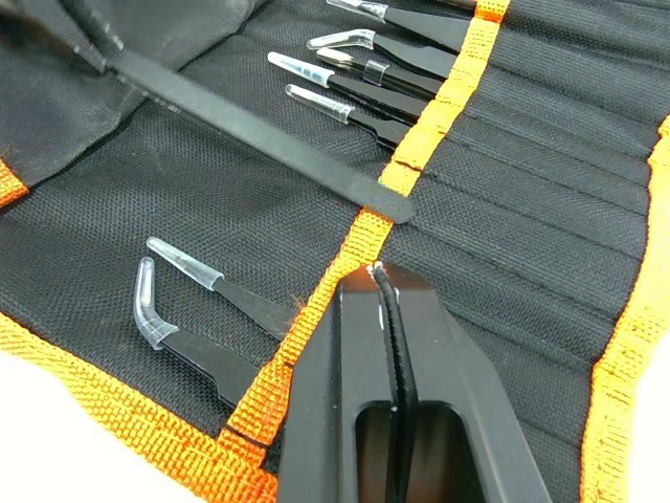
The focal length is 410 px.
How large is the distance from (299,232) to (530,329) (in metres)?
0.06

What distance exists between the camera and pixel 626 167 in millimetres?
123

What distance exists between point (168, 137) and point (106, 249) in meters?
0.04

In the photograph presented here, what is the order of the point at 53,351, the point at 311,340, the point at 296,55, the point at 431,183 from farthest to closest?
1. the point at 296,55
2. the point at 431,183
3. the point at 53,351
4. the point at 311,340

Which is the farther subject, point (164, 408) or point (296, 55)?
point (296, 55)

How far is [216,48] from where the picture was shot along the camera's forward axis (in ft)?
0.49

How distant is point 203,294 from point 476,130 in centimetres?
9.5

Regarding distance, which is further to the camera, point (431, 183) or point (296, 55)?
point (296, 55)

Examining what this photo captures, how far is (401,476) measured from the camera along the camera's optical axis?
0.203 ft

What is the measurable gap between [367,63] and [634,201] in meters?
0.09

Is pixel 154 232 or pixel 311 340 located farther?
pixel 154 232

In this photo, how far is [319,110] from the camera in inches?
5.36

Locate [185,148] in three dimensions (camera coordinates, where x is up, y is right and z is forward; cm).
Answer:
(3.1, -4.6, 12.7)

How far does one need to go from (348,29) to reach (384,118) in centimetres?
4.5

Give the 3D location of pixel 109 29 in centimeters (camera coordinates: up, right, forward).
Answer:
(7.0, -7.2, 13.0)

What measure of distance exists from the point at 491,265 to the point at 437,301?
32 millimetres

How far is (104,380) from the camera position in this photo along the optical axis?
9.1 cm

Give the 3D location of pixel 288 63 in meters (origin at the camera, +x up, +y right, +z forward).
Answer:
(0.065, -0.016, 0.143)

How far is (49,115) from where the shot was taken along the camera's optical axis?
123 millimetres

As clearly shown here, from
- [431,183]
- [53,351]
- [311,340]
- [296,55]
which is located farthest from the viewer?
[296,55]

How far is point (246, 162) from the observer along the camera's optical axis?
125 millimetres

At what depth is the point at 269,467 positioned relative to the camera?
8.1 centimetres

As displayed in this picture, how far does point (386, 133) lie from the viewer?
0.418ft
